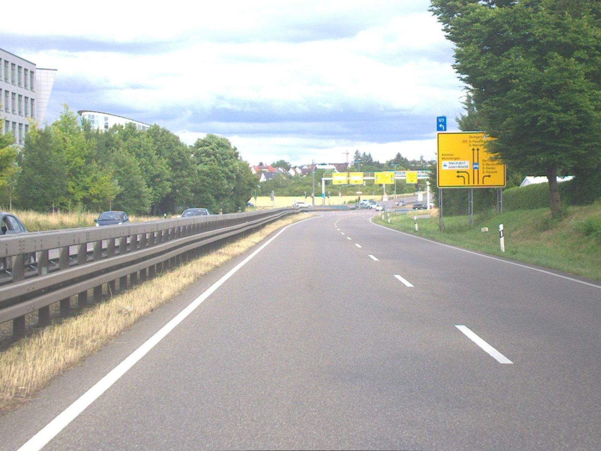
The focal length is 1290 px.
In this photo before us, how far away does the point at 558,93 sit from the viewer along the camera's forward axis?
54.9 m

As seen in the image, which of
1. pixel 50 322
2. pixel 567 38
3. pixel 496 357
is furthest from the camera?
pixel 567 38

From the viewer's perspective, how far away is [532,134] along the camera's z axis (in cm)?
5293

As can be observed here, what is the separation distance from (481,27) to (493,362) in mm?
41962

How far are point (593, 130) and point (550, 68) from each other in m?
3.10

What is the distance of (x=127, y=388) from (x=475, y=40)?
4537cm

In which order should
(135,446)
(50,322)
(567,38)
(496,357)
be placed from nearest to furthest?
(135,446)
(496,357)
(50,322)
(567,38)

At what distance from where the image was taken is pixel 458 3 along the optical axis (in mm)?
55625

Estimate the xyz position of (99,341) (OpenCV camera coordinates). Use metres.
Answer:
(-2.08, 1.19, 13.38)

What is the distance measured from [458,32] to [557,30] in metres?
6.92

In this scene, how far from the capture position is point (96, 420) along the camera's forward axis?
29.9 ft

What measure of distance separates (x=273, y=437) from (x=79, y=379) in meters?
3.26

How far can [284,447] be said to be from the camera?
807cm

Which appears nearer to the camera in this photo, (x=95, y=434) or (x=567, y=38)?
(x=95, y=434)

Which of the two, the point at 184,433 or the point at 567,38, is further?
the point at 567,38

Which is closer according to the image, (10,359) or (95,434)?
(95,434)

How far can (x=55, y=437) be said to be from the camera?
845cm

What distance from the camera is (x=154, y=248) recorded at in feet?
80.4

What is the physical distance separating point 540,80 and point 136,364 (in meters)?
40.7

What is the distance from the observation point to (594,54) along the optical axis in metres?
50.2

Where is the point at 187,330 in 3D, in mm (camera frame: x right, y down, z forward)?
(-1355, 1256, 15438)

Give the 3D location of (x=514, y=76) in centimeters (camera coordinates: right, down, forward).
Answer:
(857, -591, 5139)

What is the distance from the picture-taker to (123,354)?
1310 centimetres
